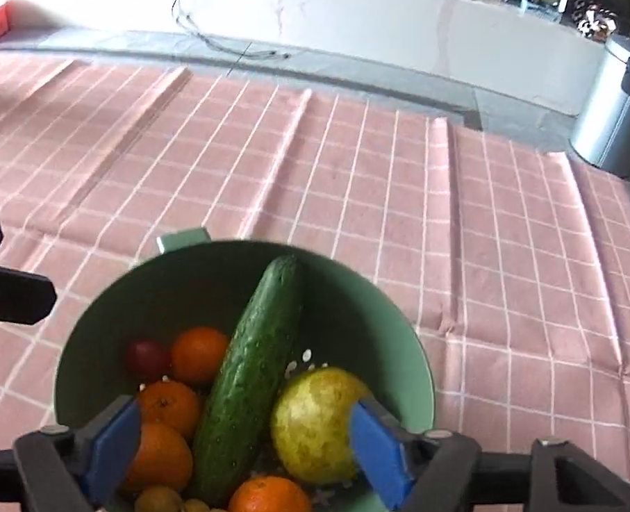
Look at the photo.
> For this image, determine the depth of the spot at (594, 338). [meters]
0.41 m
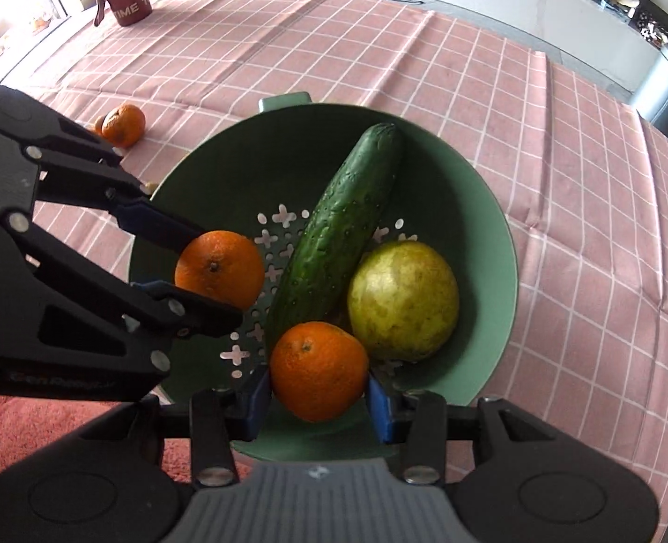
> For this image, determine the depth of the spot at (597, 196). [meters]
0.27 m
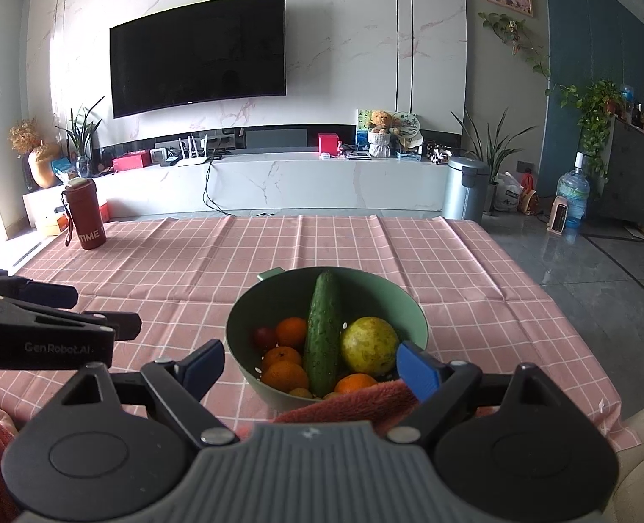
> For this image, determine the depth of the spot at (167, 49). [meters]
1.48 m
